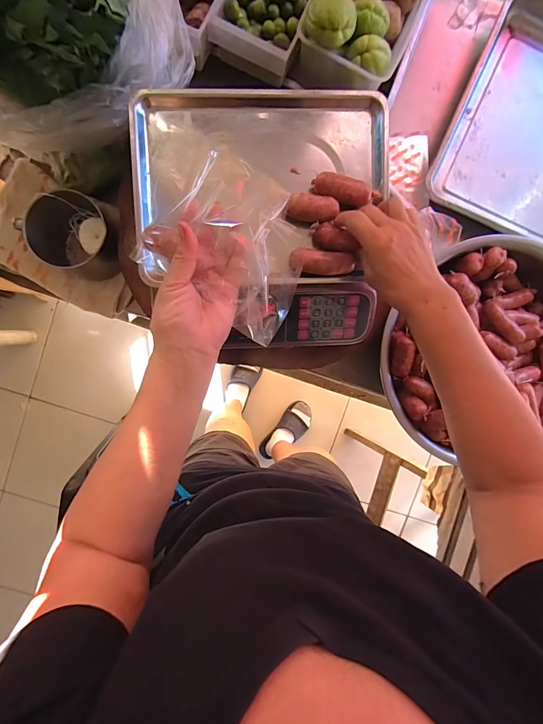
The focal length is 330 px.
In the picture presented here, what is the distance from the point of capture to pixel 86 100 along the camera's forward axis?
412 mm

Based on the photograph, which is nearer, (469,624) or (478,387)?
(469,624)

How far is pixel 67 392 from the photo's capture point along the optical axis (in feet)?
4.446

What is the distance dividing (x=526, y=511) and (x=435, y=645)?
0.161 meters

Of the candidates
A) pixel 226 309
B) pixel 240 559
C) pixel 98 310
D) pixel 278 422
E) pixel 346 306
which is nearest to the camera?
pixel 240 559

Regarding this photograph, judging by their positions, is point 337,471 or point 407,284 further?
point 337,471

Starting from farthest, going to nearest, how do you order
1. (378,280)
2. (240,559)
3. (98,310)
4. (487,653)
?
1. (98,310)
2. (378,280)
3. (240,559)
4. (487,653)

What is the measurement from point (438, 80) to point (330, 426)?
104.1cm

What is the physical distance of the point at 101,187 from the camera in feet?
1.894

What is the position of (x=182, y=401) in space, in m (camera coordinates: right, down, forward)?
(-0.084, 0.037, 0.314)

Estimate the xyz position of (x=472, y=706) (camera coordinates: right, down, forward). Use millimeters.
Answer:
(99, 169, 164)

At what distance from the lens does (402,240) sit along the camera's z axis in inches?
14.40

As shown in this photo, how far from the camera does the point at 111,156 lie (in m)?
0.531

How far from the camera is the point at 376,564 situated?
0.242m

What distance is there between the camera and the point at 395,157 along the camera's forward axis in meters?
0.624

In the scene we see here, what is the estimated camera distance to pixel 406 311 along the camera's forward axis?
37.7cm

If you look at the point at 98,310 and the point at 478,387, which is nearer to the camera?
the point at 478,387

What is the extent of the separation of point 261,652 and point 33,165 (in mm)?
763

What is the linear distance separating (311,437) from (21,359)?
3.705 ft

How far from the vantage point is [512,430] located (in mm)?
325

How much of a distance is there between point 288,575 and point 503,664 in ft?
0.409

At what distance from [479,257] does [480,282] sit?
0.201 feet

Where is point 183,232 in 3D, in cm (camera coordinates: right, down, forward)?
(-7.6, -11.2, 28.9)
